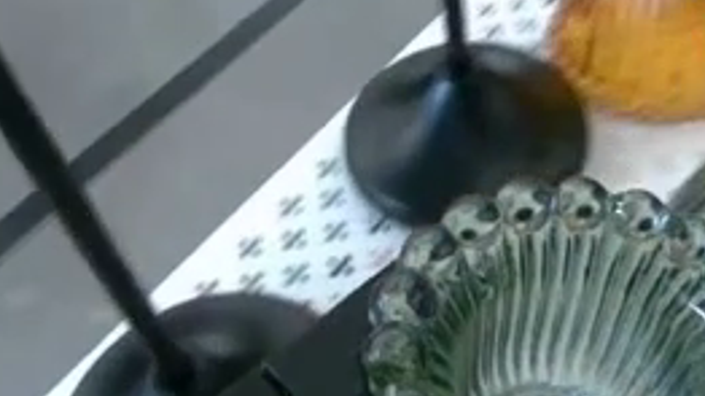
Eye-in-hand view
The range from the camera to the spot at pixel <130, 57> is 1.990 m.
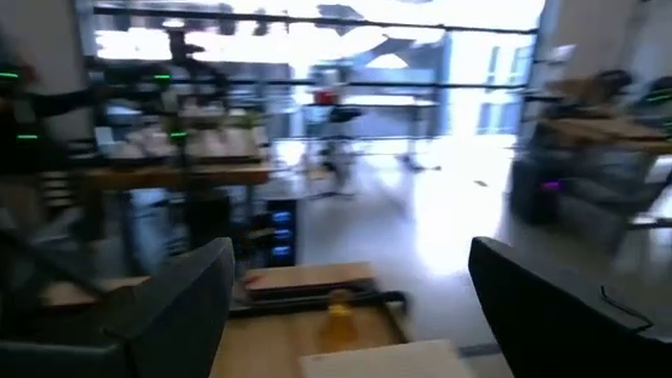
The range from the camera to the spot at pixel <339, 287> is 0.934 m.
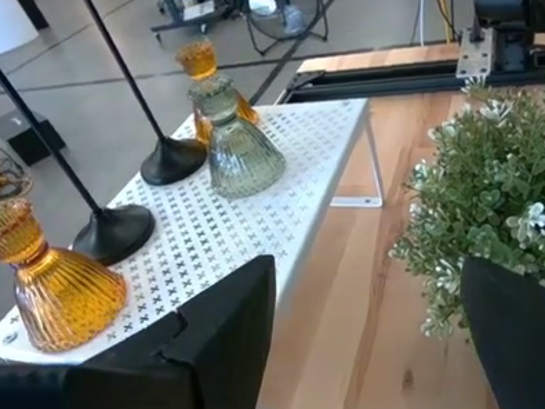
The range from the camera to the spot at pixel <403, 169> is 0.570 m.
